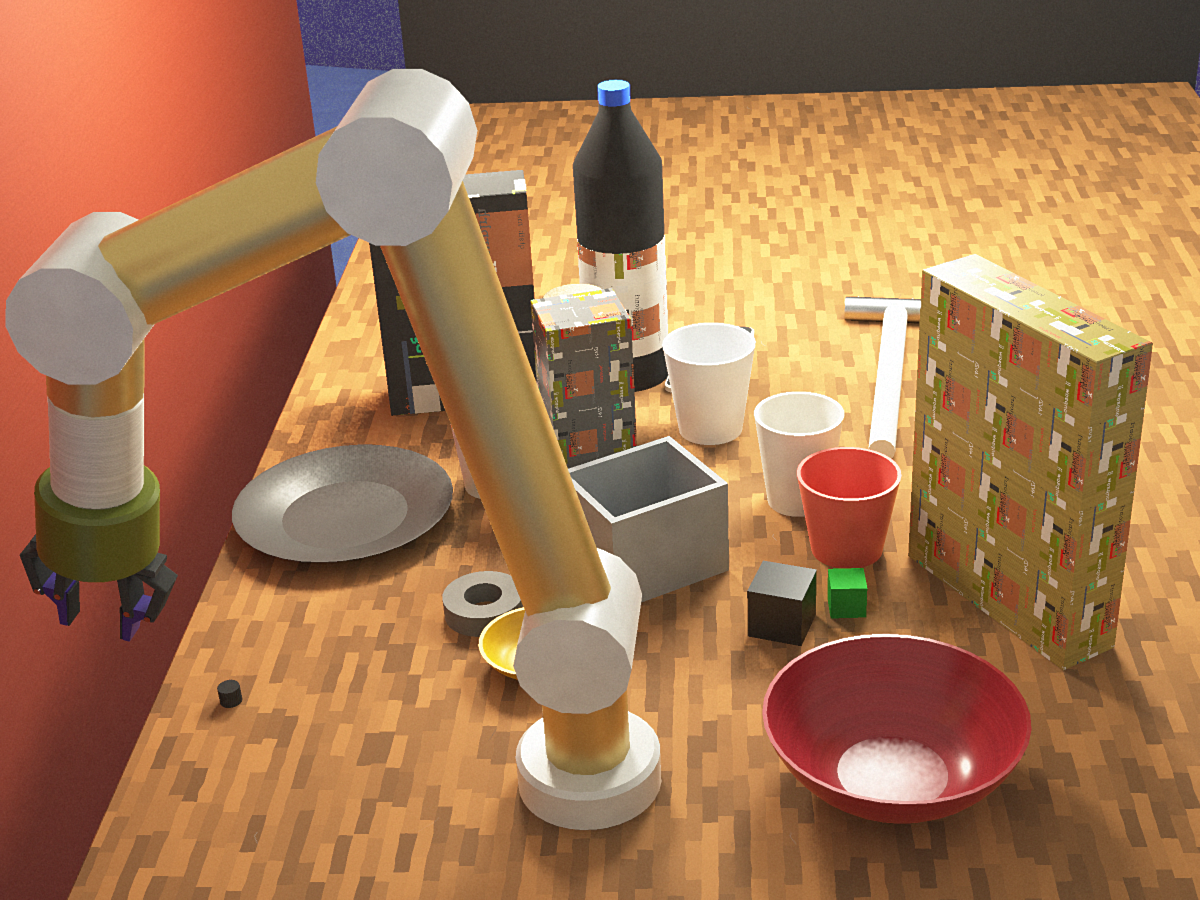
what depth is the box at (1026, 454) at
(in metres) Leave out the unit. 1.3
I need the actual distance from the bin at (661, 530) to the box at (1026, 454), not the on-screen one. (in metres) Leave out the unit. 0.3
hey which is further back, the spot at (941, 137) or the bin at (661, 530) spot at (941, 137)
